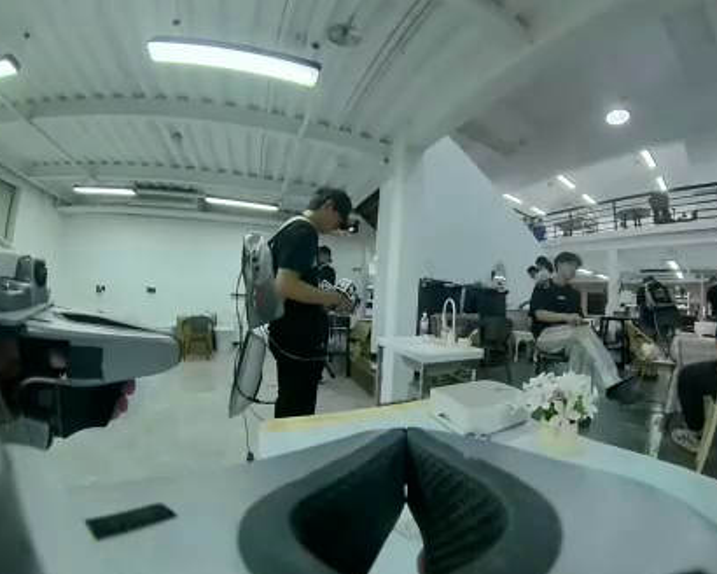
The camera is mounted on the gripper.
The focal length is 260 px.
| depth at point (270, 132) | 2.434 meters |
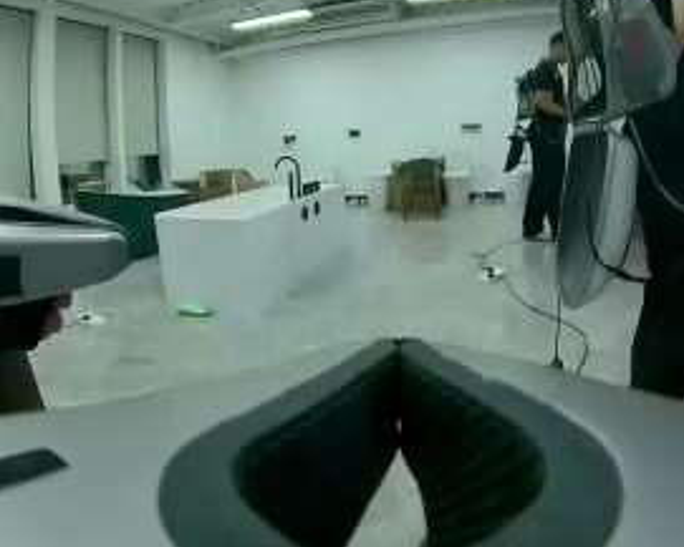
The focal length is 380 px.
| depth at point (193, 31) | 4.593 meters |
